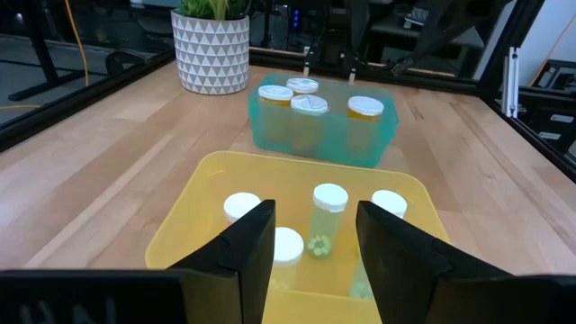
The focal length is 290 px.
State the distance between the gripper fingertips and the small bottle at column 330, row 194. No need to be exact. Don't use digits. one hundred twenty millimetres
Under 230 millimetres from my fingertips to the yellow bin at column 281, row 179? yep
